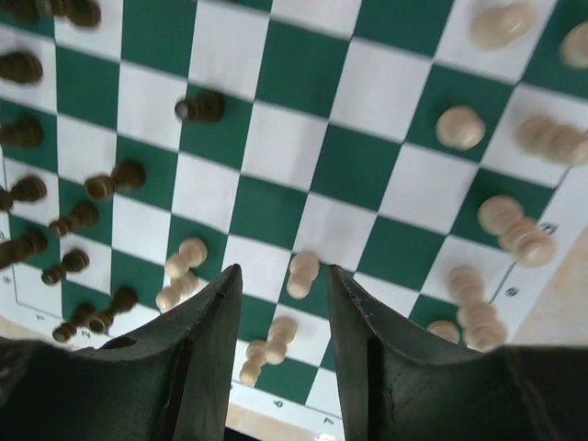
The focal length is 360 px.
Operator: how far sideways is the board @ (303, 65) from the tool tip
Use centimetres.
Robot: 0.8 right
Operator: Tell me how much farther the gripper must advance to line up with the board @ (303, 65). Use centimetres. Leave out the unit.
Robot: 8.2
